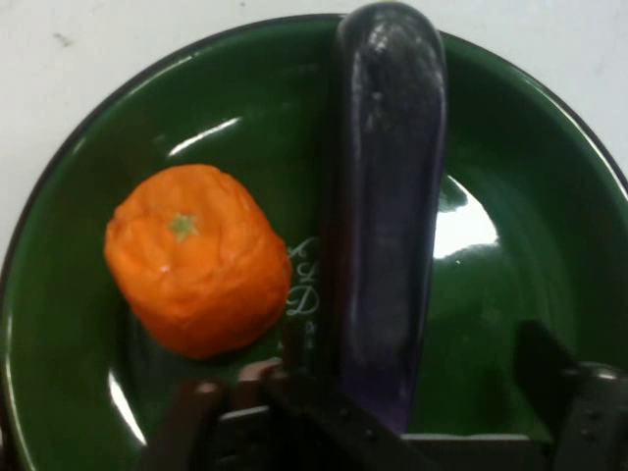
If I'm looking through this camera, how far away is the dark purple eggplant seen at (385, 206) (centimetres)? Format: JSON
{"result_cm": 18.6}

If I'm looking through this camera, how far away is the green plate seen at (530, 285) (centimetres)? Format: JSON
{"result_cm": 22.2}

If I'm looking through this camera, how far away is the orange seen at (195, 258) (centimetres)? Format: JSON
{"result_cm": 18.2}

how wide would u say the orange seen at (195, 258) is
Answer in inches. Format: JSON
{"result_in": 2.0}

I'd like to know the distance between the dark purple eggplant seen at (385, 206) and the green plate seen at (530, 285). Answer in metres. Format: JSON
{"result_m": 0.074}

